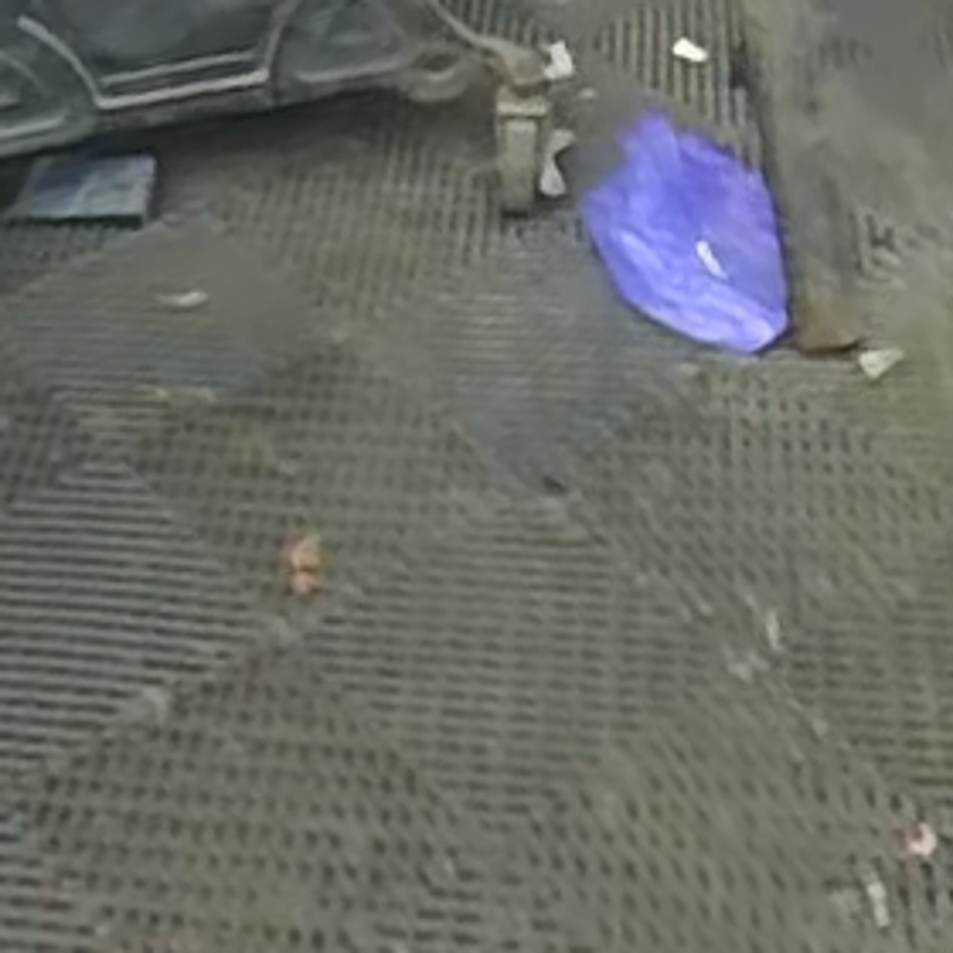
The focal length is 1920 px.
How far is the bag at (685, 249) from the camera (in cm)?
144.3
